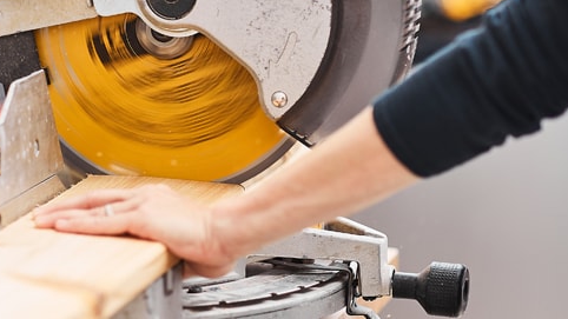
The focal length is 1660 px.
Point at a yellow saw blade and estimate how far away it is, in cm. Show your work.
Location: (156, 102)
Endpoints: (40, 58), (283, 150)
Span in the image = √((283 - 40)² + (150 - 58)²) = 260 px
Physical span ≈ 25.0 cm
Depth = focal length · physical span / span in the image = 1660 · 25.0 / 260 = 159.6 cm
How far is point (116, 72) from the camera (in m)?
1.60
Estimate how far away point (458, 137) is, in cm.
125.3
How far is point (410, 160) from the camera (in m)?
1.26
